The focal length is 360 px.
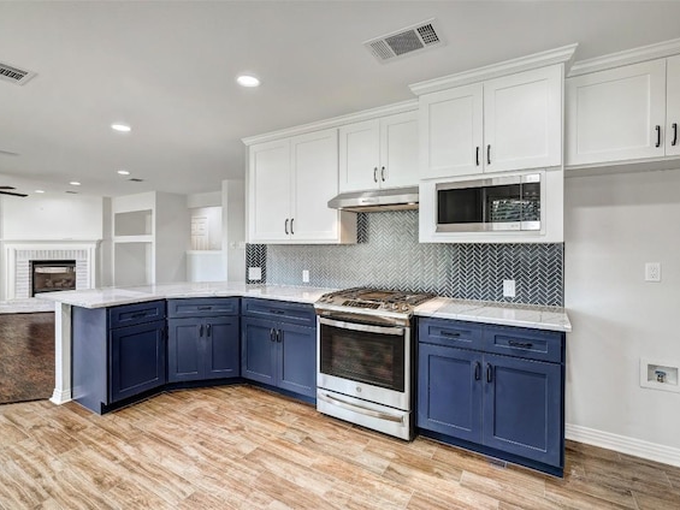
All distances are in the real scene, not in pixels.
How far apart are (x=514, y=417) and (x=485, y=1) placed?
7.46 feet

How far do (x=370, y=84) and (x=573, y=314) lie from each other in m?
2.18

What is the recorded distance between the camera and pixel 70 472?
2.14m

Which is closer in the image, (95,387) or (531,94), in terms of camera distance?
(531,94)

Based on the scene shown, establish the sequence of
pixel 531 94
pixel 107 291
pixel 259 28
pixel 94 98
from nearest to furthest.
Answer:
pixel 259 28, pixel 531 94, pixel 94 98, pixel 107 291

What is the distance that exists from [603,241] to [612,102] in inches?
35.3

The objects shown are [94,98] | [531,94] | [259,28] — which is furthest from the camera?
[94,98]

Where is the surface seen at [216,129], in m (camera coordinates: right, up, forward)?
(-1.20, 1.22, 3.47)

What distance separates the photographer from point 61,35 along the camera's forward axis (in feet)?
6.26

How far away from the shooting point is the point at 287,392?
325 centimetres

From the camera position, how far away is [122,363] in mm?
2942

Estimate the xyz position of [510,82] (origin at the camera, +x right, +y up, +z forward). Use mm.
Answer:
(1094, 1108, 2344)

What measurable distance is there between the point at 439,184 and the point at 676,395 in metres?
2.00

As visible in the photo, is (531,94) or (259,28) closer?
(259,28)

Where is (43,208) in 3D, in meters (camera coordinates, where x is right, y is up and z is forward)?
(-6.46, 1.01, 7.73)

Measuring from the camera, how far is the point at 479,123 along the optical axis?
2.45 meters

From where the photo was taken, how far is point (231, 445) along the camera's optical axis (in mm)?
2460

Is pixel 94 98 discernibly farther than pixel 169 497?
Yes

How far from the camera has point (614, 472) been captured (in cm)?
223

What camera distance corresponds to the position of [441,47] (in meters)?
2.09

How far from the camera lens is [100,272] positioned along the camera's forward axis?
8374 mm

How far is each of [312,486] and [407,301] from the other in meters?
1.37

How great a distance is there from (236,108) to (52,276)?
7604mm
